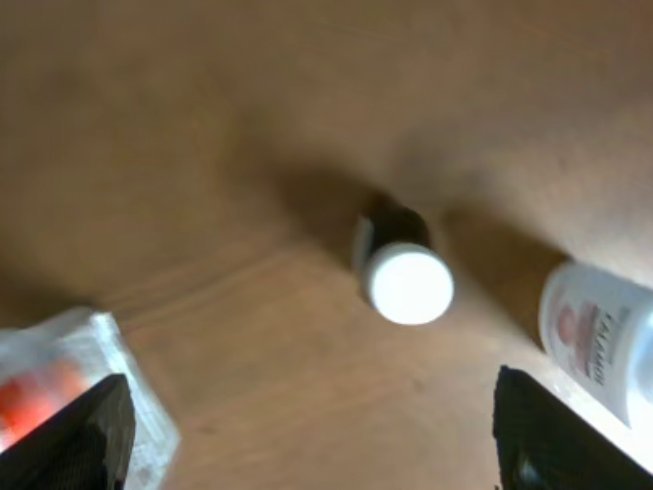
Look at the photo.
How far does the TCP still need to travel forward to reach the level of the white bottle at (621, 336)?
[a] 11.2cm
[b] 8.0cm
[c] 5.7cm
[d] 15.8cm
[a] 11.2cm
For alignment with the white cap at (407, 279), would you move the gripper left or right?
[a] right
[b] left
[a] right
hmm, the white bottle at (621, 336)... left of my hand or right?
[a] left
[b] right
[b] right
In the direction the gripper is pointing, how far off is the white cap at (407, 279)?
[a] 5.3cm
[b] 10.3cm
[c] 20.1cm
[d] 39.0cm
[b] 10.3cm
